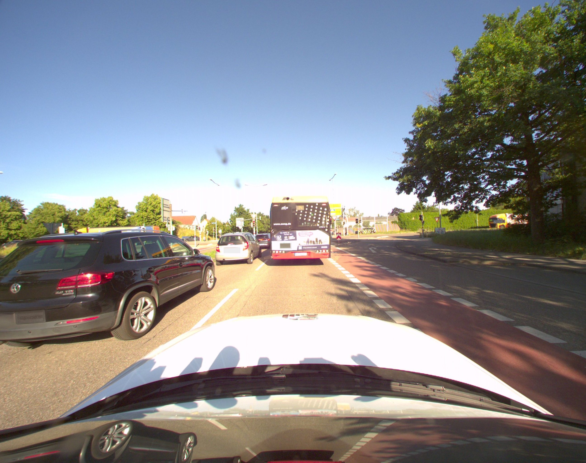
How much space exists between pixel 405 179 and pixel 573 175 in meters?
10.8

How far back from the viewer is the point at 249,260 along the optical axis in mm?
10791

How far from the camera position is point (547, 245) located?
1055cm

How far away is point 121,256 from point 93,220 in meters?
68.9

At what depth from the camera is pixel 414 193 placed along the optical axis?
1435cm

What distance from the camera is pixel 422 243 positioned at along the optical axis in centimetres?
1916

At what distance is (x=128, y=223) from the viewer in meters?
58.9

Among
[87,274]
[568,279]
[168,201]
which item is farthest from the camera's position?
[168,201]

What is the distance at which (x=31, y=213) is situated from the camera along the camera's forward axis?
206 ft

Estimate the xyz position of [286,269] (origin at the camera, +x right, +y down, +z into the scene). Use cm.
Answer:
(-43, 156, 876)

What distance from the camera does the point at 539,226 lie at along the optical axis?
441 inches

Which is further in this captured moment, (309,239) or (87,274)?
(309,239)

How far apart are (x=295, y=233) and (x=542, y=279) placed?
7.87 meters

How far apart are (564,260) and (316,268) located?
9.37m

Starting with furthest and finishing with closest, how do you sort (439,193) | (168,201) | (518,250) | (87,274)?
(168,201)
(439,193)
(518,250)
(87,274)

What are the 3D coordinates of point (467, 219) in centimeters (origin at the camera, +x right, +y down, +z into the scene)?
(5069, -313, 6535)

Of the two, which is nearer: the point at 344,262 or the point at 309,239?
the point at 309,239

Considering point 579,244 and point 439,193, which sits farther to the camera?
point 439,193

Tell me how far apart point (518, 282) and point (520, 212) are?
13975 mm

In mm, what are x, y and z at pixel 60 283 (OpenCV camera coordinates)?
(-2957, 661, 2746)

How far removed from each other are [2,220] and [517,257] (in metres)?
92.0

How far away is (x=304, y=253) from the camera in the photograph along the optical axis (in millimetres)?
9314

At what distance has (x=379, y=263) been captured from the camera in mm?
10064
